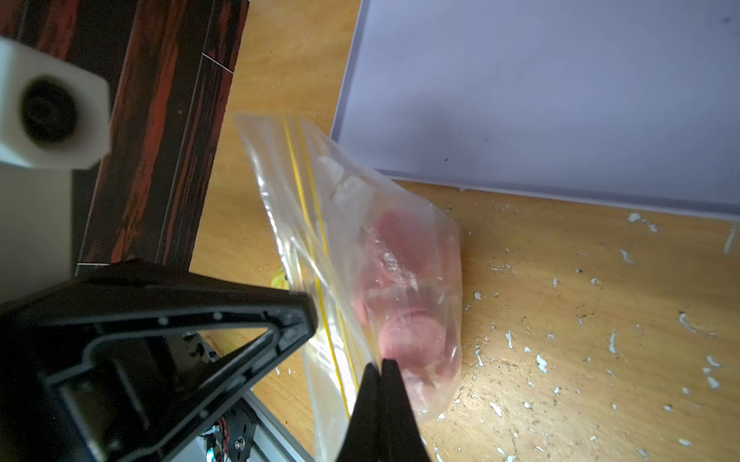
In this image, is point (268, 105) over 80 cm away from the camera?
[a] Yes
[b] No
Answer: b
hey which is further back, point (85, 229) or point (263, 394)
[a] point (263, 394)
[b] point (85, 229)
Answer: b
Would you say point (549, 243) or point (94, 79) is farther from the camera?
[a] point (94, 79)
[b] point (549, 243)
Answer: b
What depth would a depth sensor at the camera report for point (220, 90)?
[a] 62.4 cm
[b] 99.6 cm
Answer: a
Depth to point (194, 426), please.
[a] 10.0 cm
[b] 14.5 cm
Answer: a
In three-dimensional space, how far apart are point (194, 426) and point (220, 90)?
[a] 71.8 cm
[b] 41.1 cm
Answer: a
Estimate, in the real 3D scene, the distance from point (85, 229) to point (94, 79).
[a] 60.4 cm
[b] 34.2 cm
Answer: a
